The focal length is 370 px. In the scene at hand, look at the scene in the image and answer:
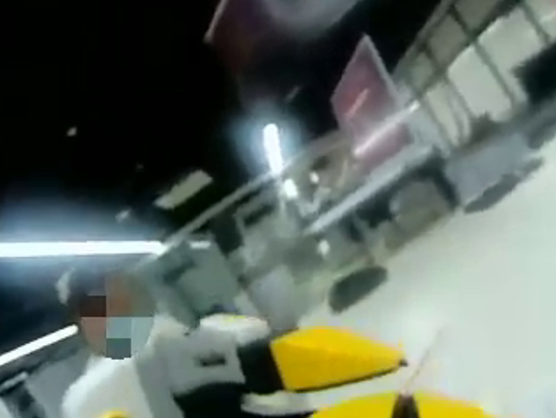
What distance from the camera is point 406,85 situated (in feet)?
16.96

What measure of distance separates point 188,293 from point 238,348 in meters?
6.12

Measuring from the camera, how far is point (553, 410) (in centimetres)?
11.8

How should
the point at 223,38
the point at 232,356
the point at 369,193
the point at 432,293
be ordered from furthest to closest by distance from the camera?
the point at 223,38, the point at 369,193, the point at 432,293, the point at 232,356

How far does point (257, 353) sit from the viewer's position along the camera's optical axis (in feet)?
0.47

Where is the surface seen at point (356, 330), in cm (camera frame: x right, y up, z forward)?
(8.6, -14.0, 40.9)

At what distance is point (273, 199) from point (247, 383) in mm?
5643

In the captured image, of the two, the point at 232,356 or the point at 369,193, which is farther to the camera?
the point at 369,193

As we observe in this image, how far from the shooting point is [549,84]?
2.52 metres

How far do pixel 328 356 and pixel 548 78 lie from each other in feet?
11.53

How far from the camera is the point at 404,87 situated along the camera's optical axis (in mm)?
5221

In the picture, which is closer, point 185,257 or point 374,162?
point 374,162

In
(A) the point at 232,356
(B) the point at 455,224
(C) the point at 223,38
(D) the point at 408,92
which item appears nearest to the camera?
(A) the point at 232,356

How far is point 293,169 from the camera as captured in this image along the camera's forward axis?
5800mm

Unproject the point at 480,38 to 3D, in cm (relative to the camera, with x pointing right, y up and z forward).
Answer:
(218.4, 203.2, 354.2)

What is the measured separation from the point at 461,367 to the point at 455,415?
151 millimetres

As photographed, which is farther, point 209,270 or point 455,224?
point 209,270

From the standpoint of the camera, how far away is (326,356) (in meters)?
0.13

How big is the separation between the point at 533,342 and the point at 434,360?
81mm

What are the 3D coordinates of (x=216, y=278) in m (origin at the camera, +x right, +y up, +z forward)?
(-0.957, -1.029, 5.607)

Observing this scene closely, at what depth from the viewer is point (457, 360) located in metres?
0.22

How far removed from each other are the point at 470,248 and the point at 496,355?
9.61 inches

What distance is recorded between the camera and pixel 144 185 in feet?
15.22
